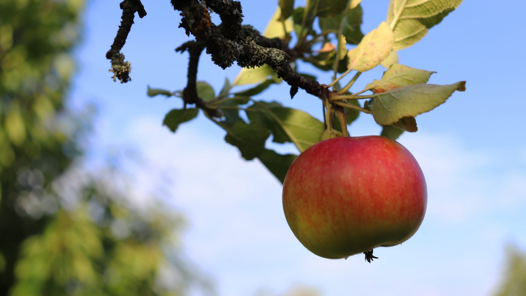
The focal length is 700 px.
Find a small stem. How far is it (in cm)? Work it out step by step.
Position in the image: (354, 97)
Opposite edges: (331, 98), (384, 94)
Apparent size = sqrt((384 - 331)**2 + (98 - 94)**2) = 53 px
Real size ~ 2.9 cm
Depth = focal length * real size / apparent size = 700 * 2.9 / 53 = 38.3 cm
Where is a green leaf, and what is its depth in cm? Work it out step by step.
Position in the image: (411, 101)
Opposite edges: (372, 112), (465, 85)
Apparent size = sqrt((465 - 372)**2 + (112 - 85)**2) = 97 px
Real size ~ 4.8 cm
Depth = focal length * real size / apparent size = 700 * 4.8 / 97 = 34.6 cm
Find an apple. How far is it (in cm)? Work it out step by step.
Position in the image: (353, 196)
Opposite edges: (283, 207), (425, 184)
Apparent size = sqrt((425 - 283)**2 + (207 - 184)**2) = 144 px
Real size ~ 7.3 cm
Depth = focal length * real size / apparent size = 700 * 7.3 / 144 = 35.5 cm
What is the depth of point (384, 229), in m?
0.355
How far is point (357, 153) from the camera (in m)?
0.360
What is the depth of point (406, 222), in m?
0.361
